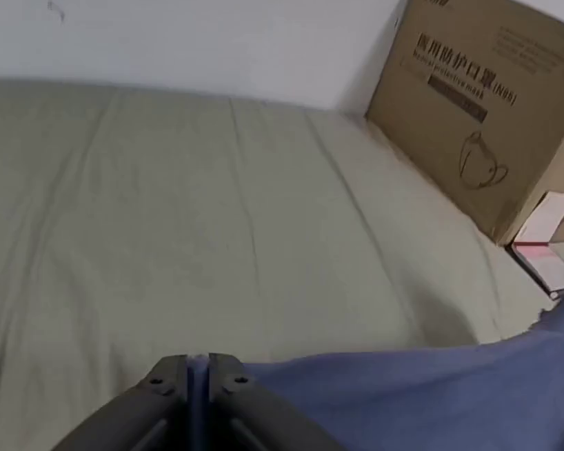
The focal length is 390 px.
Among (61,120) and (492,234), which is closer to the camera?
(61,120)

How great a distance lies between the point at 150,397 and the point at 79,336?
1.022ft

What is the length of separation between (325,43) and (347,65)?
10.9 centimetres

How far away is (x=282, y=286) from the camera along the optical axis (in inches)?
19.50

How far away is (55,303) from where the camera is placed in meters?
0.355

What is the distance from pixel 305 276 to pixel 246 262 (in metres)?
0.083

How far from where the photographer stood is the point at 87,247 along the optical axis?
0.428m

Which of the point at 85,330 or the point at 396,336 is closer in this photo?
the point at 85,330

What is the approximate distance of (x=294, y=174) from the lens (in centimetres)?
73.8

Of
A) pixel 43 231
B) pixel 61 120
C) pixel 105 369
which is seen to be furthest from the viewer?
pixel 61 120

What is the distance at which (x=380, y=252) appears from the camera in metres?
0.632

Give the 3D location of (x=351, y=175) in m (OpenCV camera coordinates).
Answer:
(0.146, -0.102, 0.814)

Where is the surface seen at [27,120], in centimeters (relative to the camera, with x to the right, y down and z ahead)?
(-45.6, -19.1, 58.7)

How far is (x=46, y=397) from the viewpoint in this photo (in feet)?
0.917

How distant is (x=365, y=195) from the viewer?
76.8 cm

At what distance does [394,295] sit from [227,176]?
0.329 meters

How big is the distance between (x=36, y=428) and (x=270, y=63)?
0.957 m

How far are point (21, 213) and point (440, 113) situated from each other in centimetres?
96.4

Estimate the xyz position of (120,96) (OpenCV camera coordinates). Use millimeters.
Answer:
(-346, -283, 772)

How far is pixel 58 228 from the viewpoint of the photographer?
1.414 feet

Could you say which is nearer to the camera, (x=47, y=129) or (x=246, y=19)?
(x=47, y=129)

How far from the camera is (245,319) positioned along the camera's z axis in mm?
435

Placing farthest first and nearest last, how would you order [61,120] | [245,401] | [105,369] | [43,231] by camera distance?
[61,120] > [43,231] > [105,369] > [245,401]
